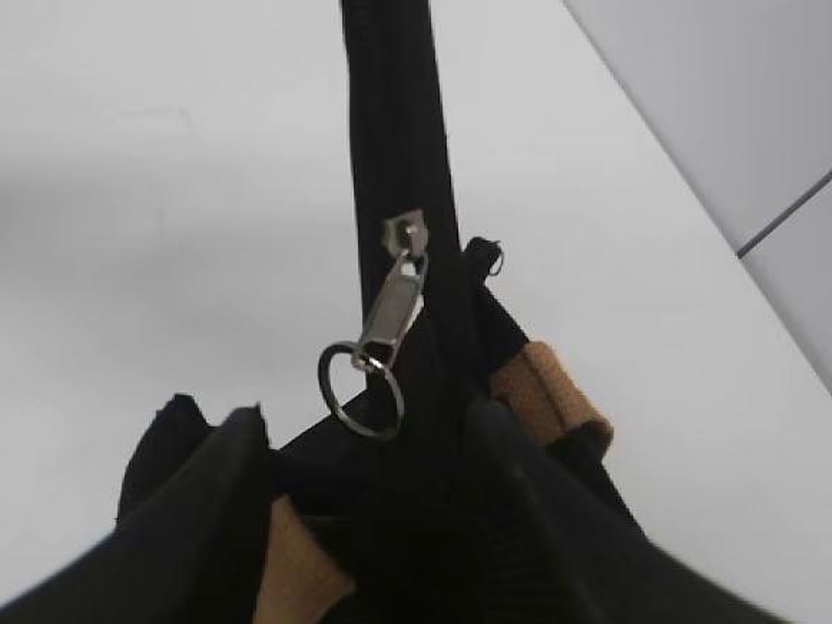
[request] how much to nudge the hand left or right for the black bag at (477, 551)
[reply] 0.017 m to the right
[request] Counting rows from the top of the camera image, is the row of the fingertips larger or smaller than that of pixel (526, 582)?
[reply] smaller
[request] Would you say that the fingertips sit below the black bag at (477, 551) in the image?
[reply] no
